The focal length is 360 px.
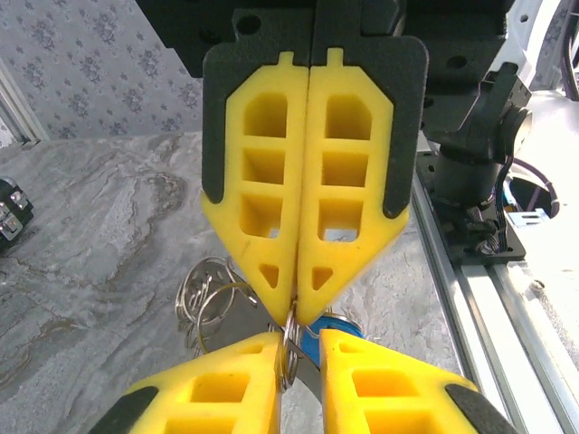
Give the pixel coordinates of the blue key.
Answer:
(339, 324)

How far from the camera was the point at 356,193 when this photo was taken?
82 mm

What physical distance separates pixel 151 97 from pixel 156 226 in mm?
368

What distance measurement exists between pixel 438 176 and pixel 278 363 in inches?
13.94

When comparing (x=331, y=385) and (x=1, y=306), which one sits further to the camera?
(x=1, y=306)

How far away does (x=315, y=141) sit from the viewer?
0.083m

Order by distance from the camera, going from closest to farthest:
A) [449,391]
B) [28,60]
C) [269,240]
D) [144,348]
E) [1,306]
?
[449,391], [269,240], [144,348], [1,306], [28,60]

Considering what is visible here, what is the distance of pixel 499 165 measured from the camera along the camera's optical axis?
1.150 ft

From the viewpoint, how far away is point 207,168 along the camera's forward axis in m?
0.087

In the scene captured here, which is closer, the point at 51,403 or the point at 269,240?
the point at 269,240

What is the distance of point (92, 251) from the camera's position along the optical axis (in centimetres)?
40.7

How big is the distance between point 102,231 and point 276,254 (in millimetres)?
419

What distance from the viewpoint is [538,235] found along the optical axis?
0.358 m

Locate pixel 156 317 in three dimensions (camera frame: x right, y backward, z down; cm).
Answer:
(-12.7, -32.8, 9.3)

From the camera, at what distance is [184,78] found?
65.7 cm

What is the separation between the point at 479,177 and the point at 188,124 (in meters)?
0.558

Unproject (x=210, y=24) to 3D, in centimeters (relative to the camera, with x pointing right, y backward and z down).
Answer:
(-2.3, -9.9, -5.4)

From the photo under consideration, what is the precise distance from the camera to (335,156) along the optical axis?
0.084 m
